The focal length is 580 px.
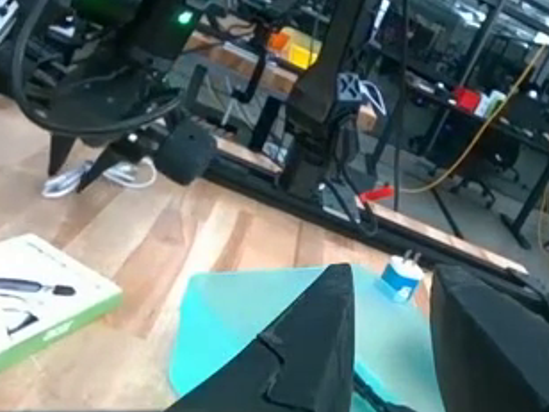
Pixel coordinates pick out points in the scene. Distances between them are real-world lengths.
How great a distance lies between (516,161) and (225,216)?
160.36 inches

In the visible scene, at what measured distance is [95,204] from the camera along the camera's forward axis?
1.810 feet

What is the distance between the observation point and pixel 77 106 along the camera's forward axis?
0.444m

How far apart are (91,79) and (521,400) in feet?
1.472

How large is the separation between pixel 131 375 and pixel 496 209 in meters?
4.408

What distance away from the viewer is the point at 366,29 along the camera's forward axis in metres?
0.631

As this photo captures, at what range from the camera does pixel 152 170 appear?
673 millimetres

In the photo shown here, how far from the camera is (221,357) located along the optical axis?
1.108ft

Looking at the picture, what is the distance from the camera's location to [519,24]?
4065 millimetres

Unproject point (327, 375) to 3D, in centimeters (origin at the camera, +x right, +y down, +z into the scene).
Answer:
(0.6, 1.9, 6.6)

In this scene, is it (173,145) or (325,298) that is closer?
(325,298)

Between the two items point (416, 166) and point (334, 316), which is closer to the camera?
point (334, 316)

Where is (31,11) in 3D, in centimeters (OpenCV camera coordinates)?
(-15.8, -12.8, 40.1)

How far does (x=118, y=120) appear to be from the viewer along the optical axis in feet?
1.476

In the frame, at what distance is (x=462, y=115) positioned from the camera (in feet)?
13.566

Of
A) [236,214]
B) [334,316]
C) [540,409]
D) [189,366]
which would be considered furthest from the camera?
[236,214]

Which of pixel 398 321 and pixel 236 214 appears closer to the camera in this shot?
pixel 398 321

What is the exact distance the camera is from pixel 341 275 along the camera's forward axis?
0.100 meters

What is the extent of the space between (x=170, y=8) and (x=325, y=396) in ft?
1.427

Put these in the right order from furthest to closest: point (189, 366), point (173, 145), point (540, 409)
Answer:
1. point (173, 145)
2. point (189, 366)
3. point (540, 409)

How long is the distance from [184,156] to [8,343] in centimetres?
21.7

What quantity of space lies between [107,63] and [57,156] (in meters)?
0.112

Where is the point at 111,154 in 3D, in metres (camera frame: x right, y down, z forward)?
(-0.138, -0.045, 0.520)
